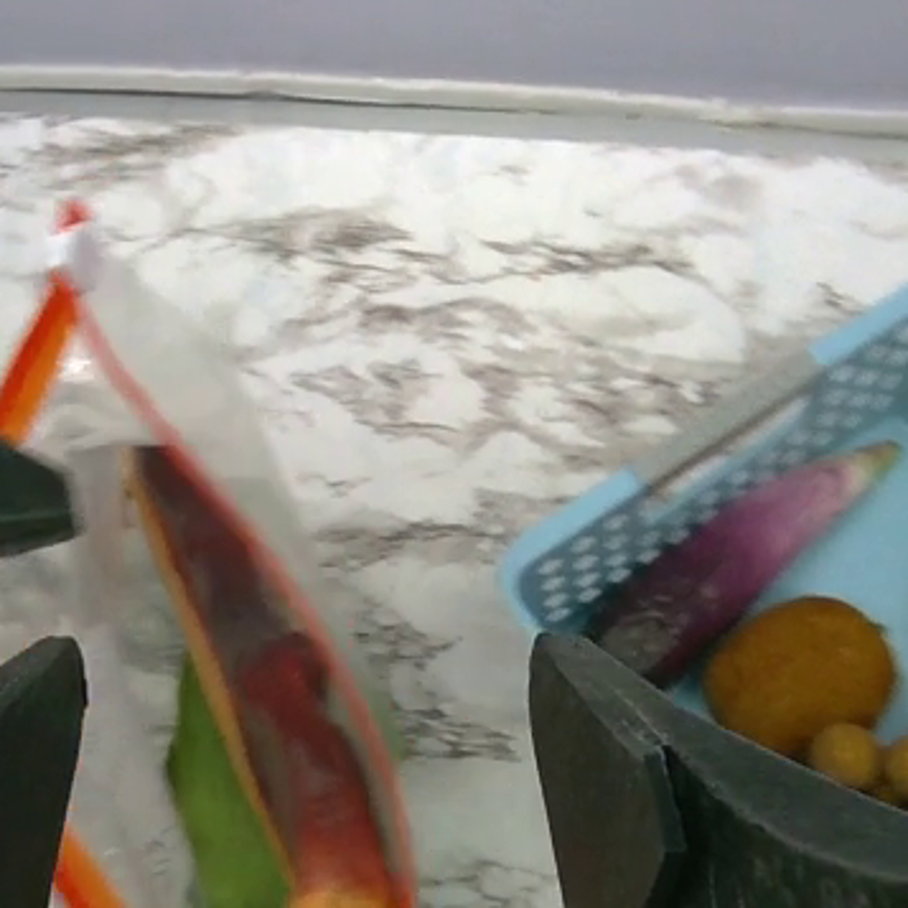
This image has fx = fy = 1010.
gripper lateral delta to the purple eggplant seen at (731, 553) = 15.5 cm right
the purple eggplant seen at (731, 553) along-axis offset from fingertips = 15.5 cm
